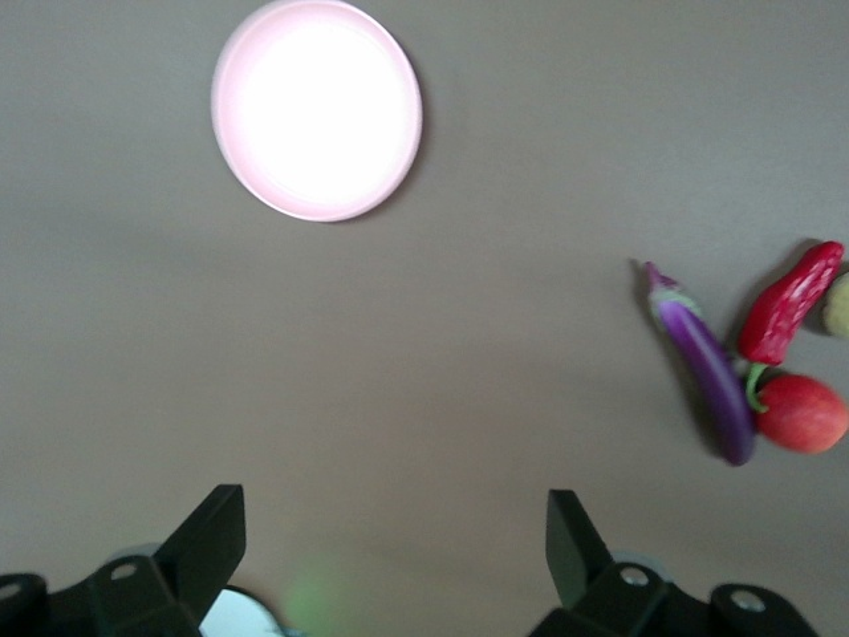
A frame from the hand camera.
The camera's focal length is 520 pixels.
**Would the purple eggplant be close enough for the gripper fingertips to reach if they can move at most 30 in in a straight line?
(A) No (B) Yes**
B

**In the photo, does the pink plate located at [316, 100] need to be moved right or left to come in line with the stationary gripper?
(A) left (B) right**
B

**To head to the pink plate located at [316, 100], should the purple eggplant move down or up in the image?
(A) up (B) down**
A

